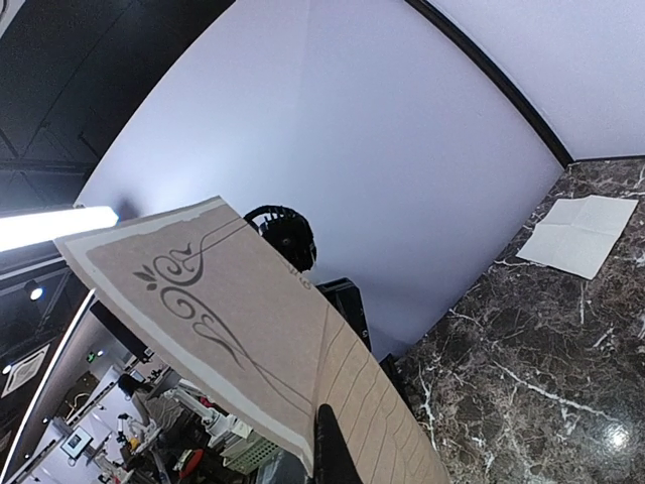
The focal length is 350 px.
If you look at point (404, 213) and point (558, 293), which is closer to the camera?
point (558, 293)

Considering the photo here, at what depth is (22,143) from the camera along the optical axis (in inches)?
90.38

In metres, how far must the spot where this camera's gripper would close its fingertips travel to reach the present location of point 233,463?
1.024

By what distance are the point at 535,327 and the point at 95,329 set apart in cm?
628.1

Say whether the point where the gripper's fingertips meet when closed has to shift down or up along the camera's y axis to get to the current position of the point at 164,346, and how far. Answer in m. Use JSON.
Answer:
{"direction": "up", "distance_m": 0.029}

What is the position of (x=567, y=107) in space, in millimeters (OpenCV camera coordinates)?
(593, -315, 610)

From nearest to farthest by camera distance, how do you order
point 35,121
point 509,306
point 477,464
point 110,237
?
point 110,237 < point 477,464 < point 509,306 < point 35,121

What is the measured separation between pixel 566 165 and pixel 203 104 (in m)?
0.968

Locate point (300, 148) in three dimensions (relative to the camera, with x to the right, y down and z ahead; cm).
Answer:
(-2.9, -21.9, 78.4)

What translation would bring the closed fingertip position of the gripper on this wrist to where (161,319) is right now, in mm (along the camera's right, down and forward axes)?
(-36, -34, -18)

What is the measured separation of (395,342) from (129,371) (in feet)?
12.677

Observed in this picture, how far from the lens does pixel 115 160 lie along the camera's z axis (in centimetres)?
78.9

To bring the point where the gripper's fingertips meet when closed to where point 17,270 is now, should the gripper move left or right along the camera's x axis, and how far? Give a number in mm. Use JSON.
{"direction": "left", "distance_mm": 498}

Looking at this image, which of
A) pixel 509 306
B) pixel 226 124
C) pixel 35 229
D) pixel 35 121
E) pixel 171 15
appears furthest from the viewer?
pixel 171 15

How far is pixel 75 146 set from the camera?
288.6 centimetres

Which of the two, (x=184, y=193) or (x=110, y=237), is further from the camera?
(x=184, y=193)

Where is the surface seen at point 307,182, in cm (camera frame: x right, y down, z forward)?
(-1.2, -14.1, 79.3)

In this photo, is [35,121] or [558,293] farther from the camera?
[35,121]

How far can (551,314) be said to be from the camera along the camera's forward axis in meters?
0.479

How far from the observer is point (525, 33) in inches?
21.47

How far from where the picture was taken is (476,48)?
28.34 inches

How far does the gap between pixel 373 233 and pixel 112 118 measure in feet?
11.075

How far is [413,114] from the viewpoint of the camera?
2.522 feet

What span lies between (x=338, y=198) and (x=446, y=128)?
32.2 cm

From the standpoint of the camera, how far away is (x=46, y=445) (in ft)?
7.250

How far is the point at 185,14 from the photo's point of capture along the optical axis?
2663 millimetres

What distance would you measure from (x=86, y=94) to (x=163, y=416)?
325.7cm
